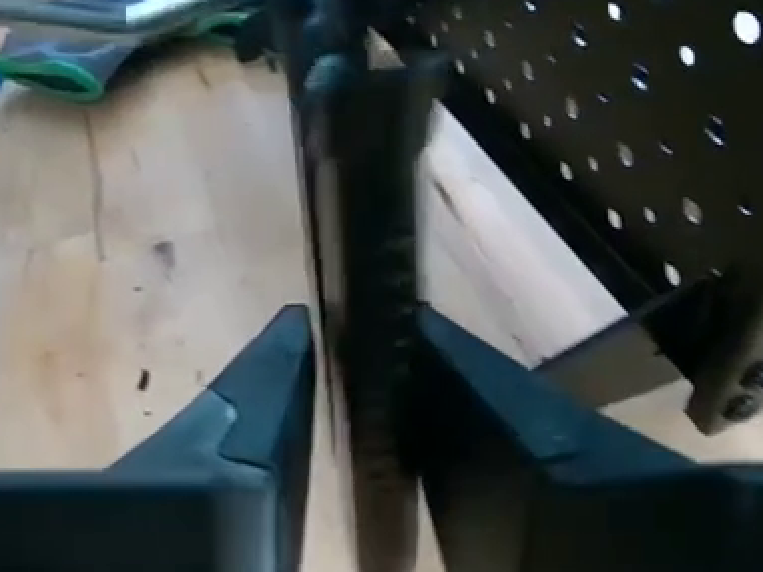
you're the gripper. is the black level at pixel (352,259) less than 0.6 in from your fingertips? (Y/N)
N
